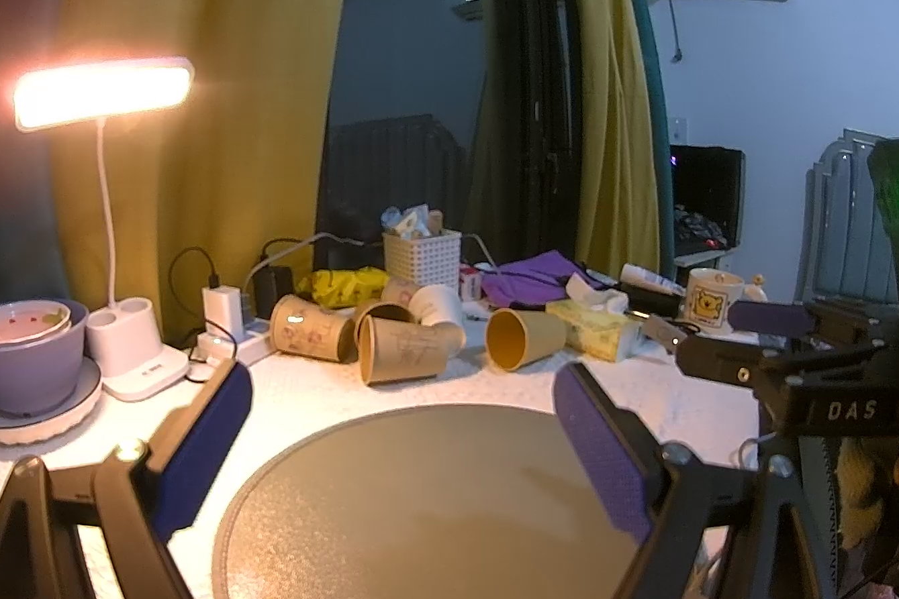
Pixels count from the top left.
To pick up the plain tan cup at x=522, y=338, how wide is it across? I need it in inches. Approx. 2.4 inches.
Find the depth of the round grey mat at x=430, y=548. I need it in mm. Approx. 200 millimeters.
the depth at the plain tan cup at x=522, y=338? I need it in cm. Approx. 44.3 centimeters.
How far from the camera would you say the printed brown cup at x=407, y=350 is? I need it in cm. Approx. 40.0 centimeters.
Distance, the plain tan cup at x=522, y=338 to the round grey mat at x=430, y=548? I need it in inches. Approx. 11.1 inches.
